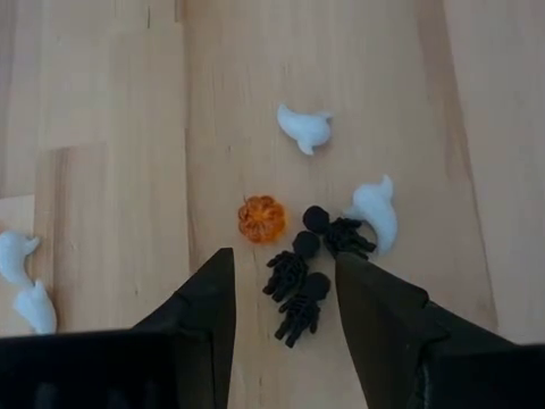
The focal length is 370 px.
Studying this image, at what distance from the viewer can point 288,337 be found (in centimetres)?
16.3

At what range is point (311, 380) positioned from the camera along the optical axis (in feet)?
0.54

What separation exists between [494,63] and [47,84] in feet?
0.80

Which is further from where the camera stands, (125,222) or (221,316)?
(125,222)

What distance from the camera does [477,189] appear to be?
166 mm

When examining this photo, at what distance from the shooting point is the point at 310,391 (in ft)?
0.54

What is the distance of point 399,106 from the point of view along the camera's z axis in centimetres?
17.9

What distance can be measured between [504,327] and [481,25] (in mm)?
141

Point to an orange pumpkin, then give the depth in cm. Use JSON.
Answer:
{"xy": [260, 218], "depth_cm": 17.3}

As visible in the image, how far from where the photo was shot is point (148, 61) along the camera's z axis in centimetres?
20.9

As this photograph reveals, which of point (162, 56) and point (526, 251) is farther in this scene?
point (162, 56)

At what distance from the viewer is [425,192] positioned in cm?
17.0

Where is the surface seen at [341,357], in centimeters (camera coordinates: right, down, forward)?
(3.1, 6.9, 16.4)

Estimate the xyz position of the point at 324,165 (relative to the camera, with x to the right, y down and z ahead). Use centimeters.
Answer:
(2.5, -1.9, 18.0)

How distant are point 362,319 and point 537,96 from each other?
0.15 meters

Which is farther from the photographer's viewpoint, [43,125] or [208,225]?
[43,125]

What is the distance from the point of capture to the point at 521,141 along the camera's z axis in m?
0.17

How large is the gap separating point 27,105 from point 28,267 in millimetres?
97
